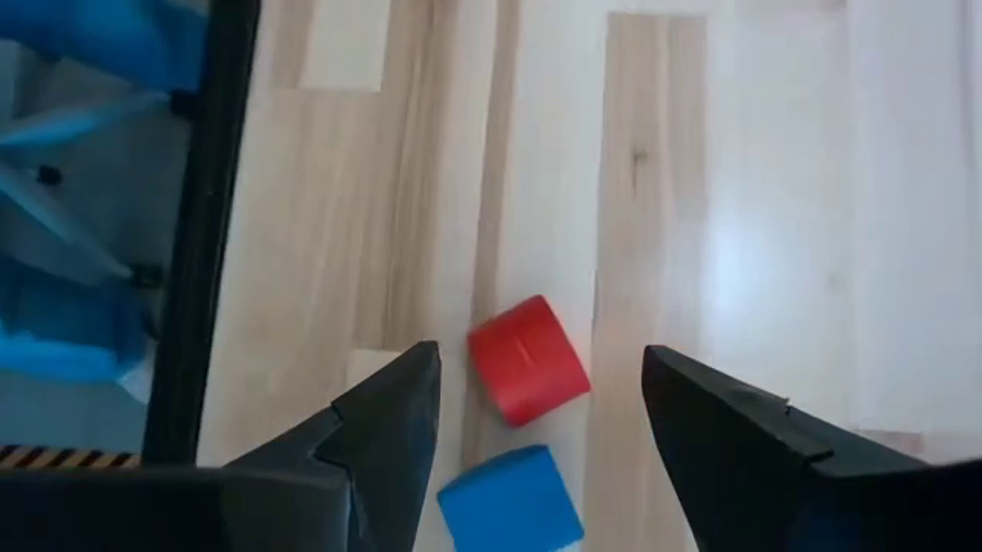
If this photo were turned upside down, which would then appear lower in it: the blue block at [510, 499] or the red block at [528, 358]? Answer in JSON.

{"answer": "the red block"}

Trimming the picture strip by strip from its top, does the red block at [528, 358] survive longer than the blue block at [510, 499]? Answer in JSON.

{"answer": "no"}

